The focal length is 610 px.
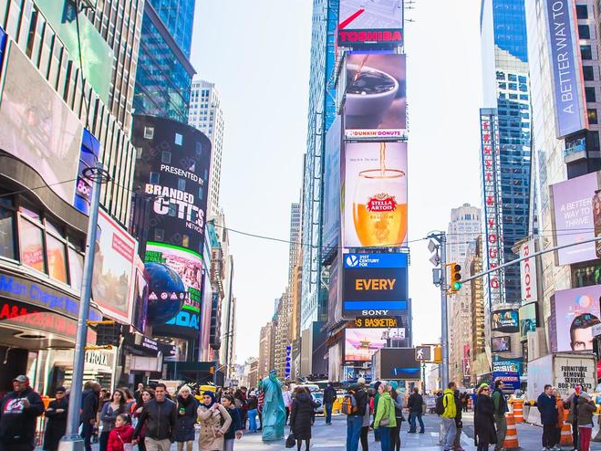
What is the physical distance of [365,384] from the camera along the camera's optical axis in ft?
53.9

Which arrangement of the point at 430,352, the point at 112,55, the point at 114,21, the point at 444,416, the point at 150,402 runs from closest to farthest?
the point at 150,402 < the point at 444,416 < the point at 430,352 < the point at 112,55 < the point at 114,21

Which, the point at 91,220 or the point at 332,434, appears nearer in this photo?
the point at 91,220

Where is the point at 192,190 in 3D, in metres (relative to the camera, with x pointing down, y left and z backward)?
(-3.79, 11.59, -74.34)

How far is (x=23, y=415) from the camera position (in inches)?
439

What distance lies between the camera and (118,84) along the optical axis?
6110 centimetres

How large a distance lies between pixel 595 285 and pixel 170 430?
58.8 metres

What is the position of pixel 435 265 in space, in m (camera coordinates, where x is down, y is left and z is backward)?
(1.43, -4.86, -20.98)

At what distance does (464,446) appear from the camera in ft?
54.4

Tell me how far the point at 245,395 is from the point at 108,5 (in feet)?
138

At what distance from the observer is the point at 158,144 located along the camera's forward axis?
243 ft

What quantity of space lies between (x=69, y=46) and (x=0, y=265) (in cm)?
2011

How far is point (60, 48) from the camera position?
3823 cm

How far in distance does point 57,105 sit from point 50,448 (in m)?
20.3

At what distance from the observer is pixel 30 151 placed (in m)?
28.2

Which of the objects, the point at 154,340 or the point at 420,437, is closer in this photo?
the point at 420,437

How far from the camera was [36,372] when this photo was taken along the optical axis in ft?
109

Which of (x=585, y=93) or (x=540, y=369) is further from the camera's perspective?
(x=585, y=93)

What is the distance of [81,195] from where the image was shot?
1377 inches

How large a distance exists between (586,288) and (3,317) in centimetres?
5347

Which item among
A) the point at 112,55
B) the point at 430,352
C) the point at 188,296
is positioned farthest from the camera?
the point at 188,296

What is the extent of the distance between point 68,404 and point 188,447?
3140 millimetres

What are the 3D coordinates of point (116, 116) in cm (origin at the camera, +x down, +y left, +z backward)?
(-952, 1572, -5946)
